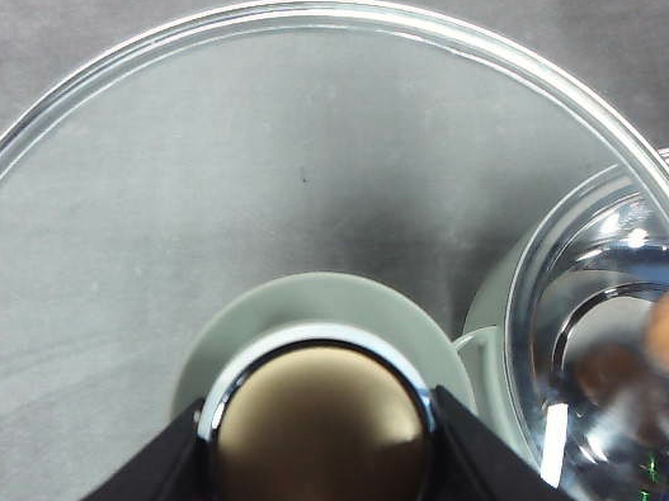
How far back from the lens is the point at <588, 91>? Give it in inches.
~6.6 inches
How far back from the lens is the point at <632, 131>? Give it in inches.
~6.6 inches
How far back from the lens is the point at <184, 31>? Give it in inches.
~6.5 inches
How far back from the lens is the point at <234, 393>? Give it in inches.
~4.2 inches
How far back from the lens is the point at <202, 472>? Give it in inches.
~4.2 inches
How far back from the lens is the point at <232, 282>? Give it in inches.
~18.3 inches
